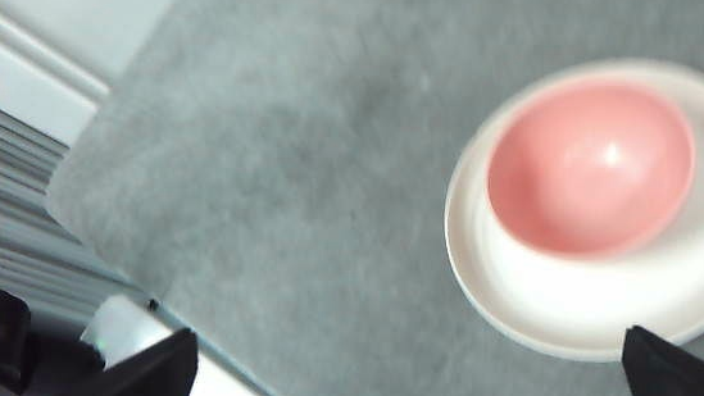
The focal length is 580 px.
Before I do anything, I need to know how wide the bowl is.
roughly 11.9 centimetres
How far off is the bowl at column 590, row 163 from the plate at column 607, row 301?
roughly 10.0 centimetres
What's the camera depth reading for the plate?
roughly 35.3 centimetres
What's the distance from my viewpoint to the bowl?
roughly 40.1 centimetres
